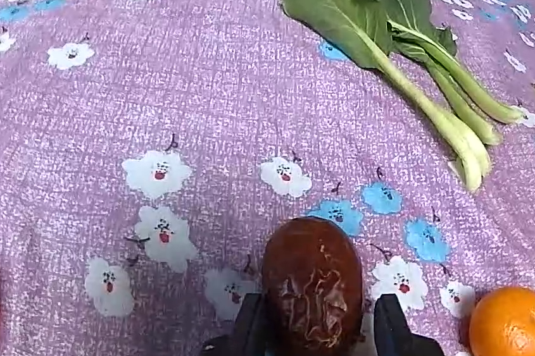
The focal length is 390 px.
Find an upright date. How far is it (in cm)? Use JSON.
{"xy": [314, 293], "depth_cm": 11.0}
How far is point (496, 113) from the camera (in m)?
0.229
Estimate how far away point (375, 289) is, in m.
0.146
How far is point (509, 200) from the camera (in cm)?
19.3
